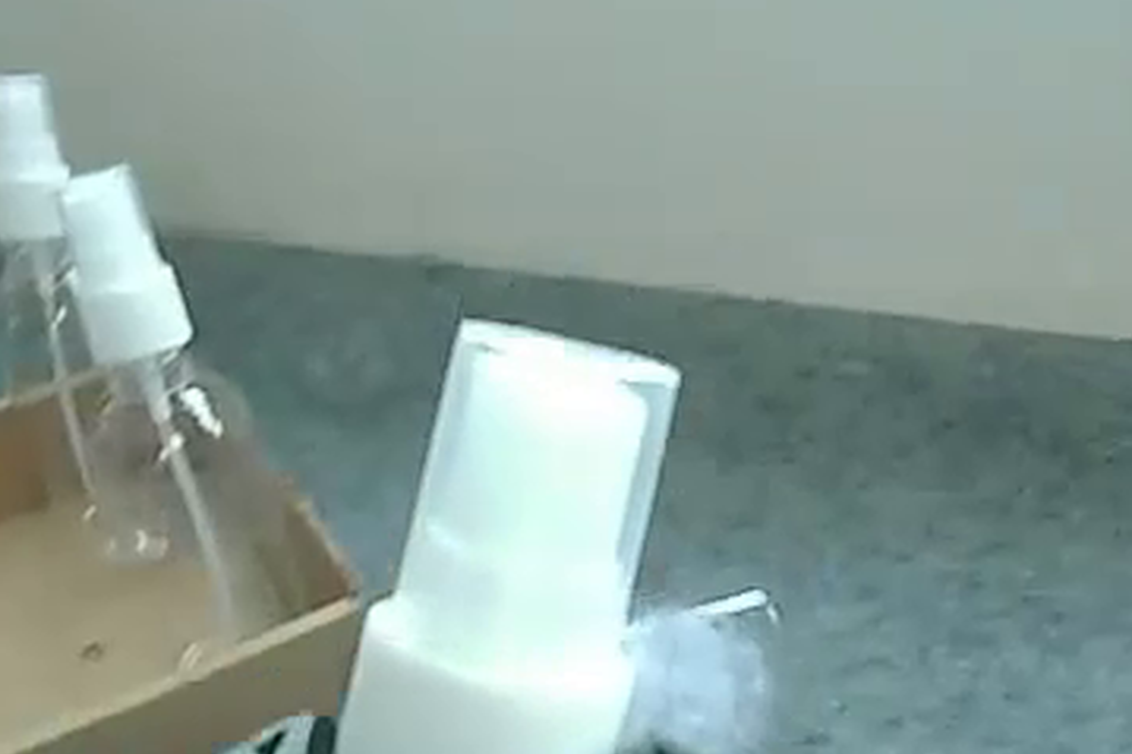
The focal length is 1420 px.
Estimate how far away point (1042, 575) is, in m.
0.393
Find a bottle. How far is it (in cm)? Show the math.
Position in the image: (171, 455)
Opposite edges: (117, 167), (192, 558)
Span in the image = √((192 - 117)² + (558 - 167)²) = 398 px
Physical span ≈ 9.3 cm
Distance = focal length · physical span / span in the image = 1420 · 9.3 / 398 = 33.2 cm
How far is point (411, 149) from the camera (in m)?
0.542
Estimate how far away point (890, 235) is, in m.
0.491
